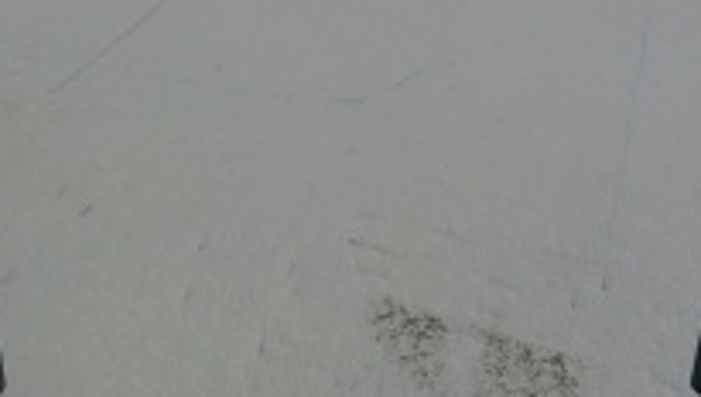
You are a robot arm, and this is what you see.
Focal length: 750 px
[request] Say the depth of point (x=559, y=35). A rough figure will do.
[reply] 29 cm
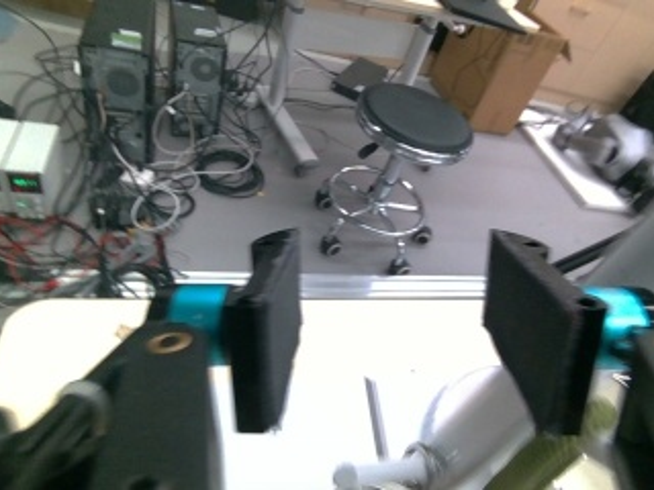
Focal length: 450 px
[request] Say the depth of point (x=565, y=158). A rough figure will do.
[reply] 226 cm
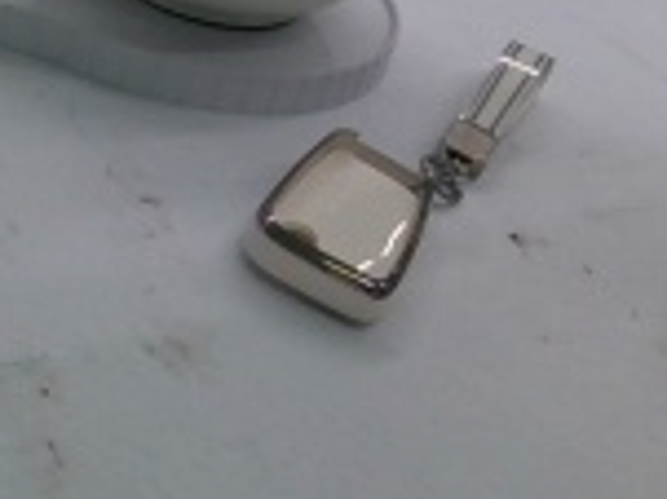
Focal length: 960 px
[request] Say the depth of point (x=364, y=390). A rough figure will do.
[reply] 23 cm
